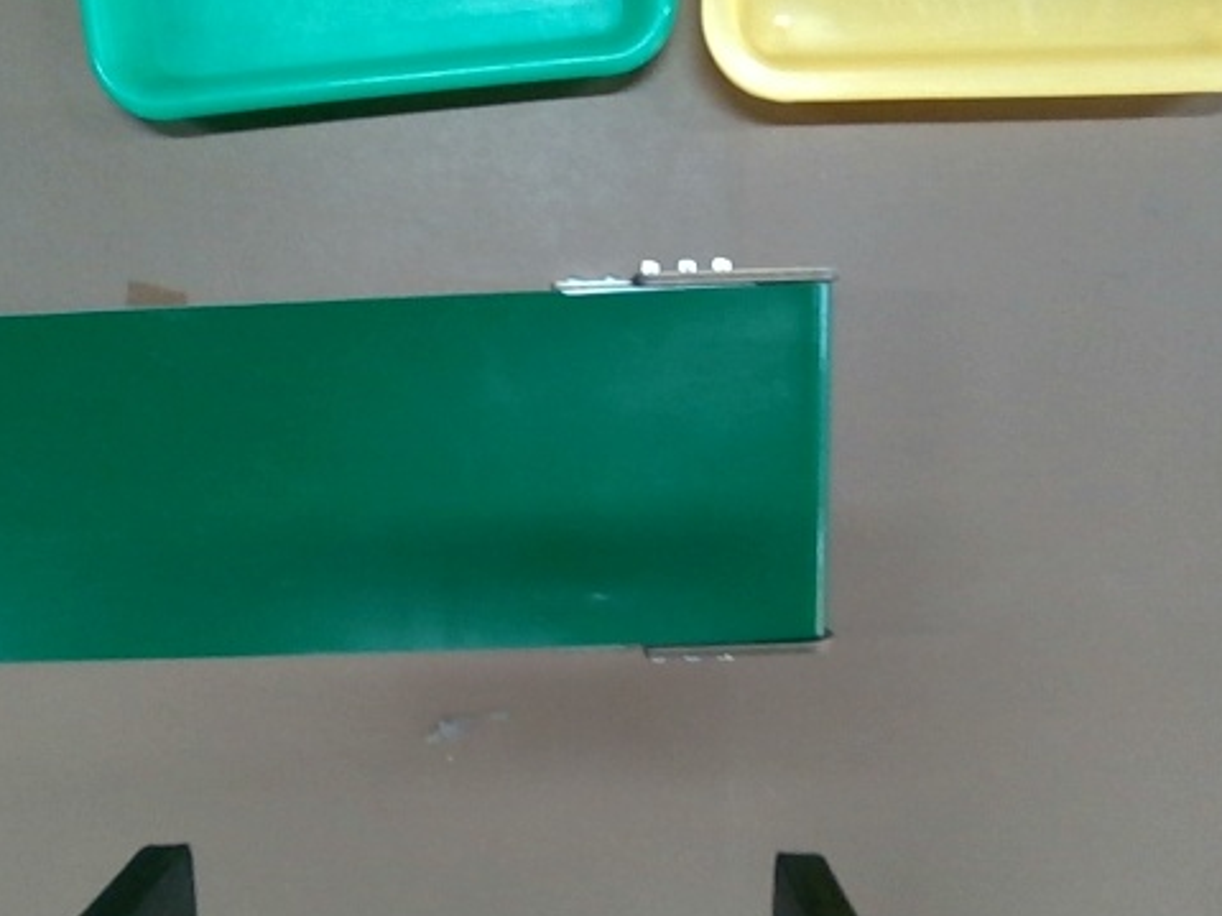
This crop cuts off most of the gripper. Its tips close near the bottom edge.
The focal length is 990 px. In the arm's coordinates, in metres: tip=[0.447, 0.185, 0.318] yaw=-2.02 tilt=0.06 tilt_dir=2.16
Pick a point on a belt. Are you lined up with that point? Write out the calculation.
Belt: at (271, 475)
Spot straight below the gripper: (544, 561)
Gap right in the image ≈ -0.112 m
Gap up in the image ≈ 0.036 m
Image right, in the arm's axes = (cos(yaw), sin(yaw)) = (cos(-2.02), sin(-2.02)) = (-0.434, -0.901)
Image up, in the arm's axes = (-sin(yaw), cos(yaw)) = (0.901, -0.434)
Move = gap right × image right + gap up × image up = -0.112 × (-0.434, -0.901) + 0.036 × (0.901, -0.434) = (0.081, 0.085) m
Target = tip + move = (0.447, 0.185) + (0.081, 0.085) = (0.528, 0.270) m
Length of the move = √(0.081² + 0.085²) = 0.117 m
Lined up (within 0.02 m)? 0.117 ≥ 0.02, so no
